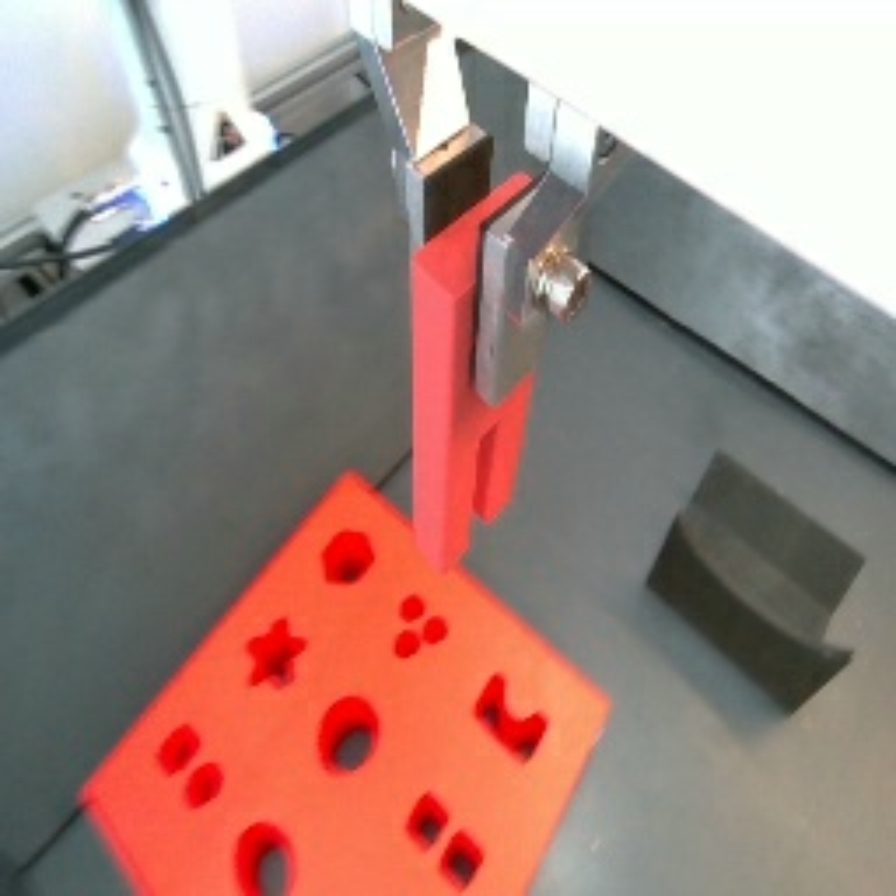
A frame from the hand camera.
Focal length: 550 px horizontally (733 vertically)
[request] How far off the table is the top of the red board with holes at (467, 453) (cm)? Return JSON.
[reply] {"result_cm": 31.9}
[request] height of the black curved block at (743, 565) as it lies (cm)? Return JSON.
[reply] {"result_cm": 6.6}
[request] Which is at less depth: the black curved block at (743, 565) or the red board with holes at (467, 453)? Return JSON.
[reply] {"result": "red board with holes"}
